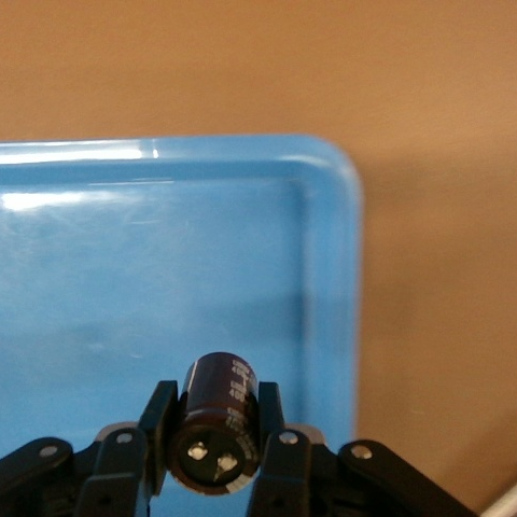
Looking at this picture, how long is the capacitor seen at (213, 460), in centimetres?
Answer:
5.1
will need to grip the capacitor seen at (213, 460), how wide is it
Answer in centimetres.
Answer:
2.6
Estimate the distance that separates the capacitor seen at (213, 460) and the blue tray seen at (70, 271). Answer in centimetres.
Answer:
18.5
